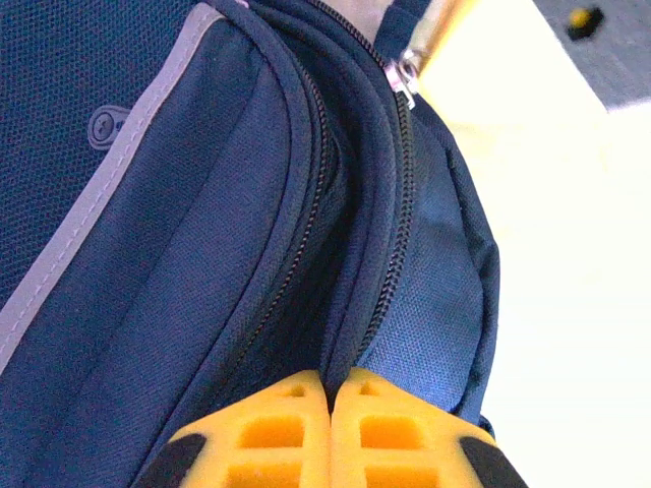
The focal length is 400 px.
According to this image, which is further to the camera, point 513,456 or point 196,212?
point 513,456

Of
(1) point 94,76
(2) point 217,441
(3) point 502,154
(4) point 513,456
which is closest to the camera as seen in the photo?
(2) point 217,441

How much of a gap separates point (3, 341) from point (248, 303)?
75 millimetres

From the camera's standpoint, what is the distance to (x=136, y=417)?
9.8 centimetres

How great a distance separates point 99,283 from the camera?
11.4cm

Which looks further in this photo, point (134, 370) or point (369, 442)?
point (134, 370)

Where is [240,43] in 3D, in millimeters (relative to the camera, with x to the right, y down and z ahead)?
(-25, -59, 118)

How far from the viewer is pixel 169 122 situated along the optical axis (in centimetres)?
11.7

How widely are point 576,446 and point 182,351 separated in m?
0.231

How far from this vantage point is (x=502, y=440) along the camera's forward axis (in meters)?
0.223

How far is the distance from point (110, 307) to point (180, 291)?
2.9 centimetres

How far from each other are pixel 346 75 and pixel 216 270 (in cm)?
6.1

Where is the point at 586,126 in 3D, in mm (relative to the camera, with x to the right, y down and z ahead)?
(175, -79, 266)

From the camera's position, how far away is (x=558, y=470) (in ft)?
0.716

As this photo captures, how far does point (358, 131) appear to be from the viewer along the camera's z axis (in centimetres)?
10.3

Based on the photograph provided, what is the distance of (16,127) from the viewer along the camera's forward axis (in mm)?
120

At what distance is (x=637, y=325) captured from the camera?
0.772 ft

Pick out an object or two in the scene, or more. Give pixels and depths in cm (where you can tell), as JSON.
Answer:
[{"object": "backpack", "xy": [203, 224], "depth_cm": 10.3}, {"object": "metal slider", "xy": [406, 73]}]
